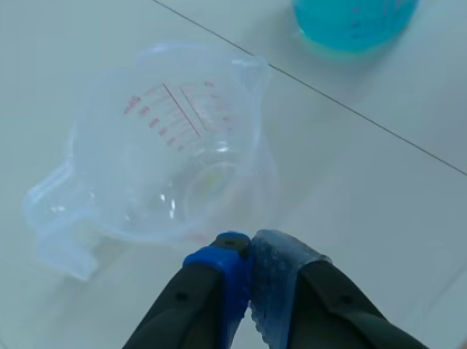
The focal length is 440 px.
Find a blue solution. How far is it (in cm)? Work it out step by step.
Position in the image: (355, 5)
Edges: (293, 6), (416, 6)
Span in the image = 416 − 293 = 123 px
Physical span ≈ 7.2 cm
Distance from the camera = focal length × physical span ÷ span in the image = 440 × 7.2 ÷ 123 = 25.8 cm
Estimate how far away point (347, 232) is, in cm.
24.4
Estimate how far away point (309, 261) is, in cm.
10.7
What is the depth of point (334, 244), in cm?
24.4
